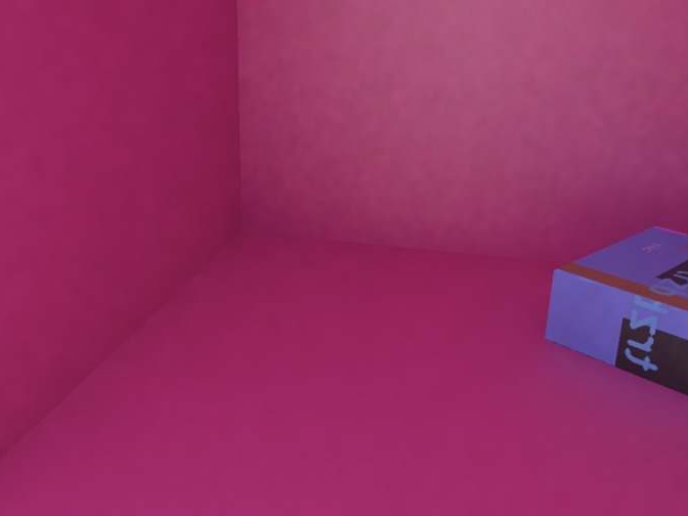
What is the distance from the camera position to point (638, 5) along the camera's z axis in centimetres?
32.3

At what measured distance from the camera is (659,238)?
31.4 cm

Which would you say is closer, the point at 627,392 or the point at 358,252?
the point at 627,392

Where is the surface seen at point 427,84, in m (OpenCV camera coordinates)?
(0.039, -0.081, 0.353)

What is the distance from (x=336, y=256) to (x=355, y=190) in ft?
0.116

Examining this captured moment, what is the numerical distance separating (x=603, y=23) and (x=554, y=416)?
0.605 feet

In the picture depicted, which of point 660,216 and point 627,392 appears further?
point 660,216

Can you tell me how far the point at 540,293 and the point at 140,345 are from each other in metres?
0.168

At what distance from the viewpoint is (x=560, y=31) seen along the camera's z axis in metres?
0.333

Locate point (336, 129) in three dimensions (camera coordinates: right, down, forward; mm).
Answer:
(-4, -62, 369)

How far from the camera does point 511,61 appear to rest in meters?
0.342

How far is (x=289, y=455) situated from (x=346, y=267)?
14.8 cm

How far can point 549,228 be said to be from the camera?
14.33 inches

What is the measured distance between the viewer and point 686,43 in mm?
324

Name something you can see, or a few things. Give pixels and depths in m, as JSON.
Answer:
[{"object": "box", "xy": [681, 310], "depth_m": 0.245}]

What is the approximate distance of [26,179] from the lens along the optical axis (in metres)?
0.212

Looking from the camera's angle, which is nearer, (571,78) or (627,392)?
(627,392)

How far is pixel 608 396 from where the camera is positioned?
0.249 meters
